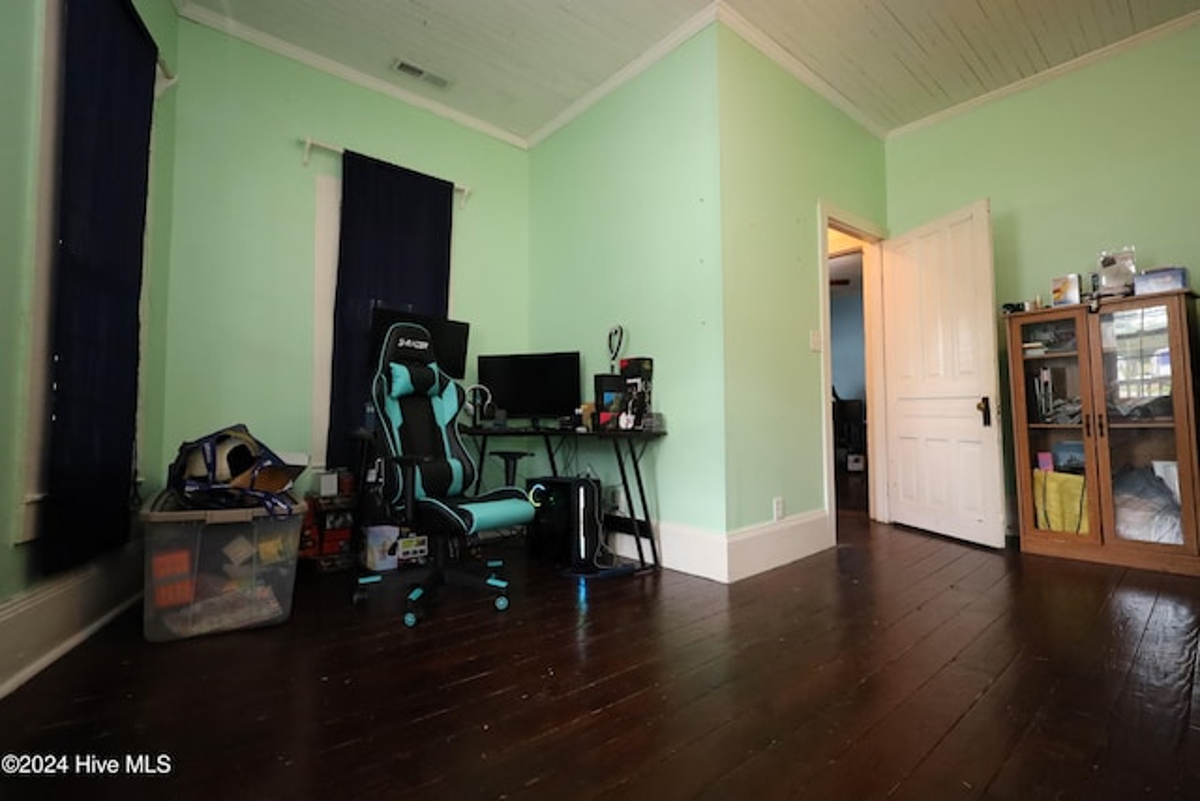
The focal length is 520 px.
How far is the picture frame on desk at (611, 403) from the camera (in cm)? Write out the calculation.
Edges: (607, 373), (607, 427)
True size ≈ 32.1 cm
Apparent size = 427 - 373 = 54 px
Depth = focal length · true size / apparent size = 520 · 32.1 / 54 = 309.1 cm
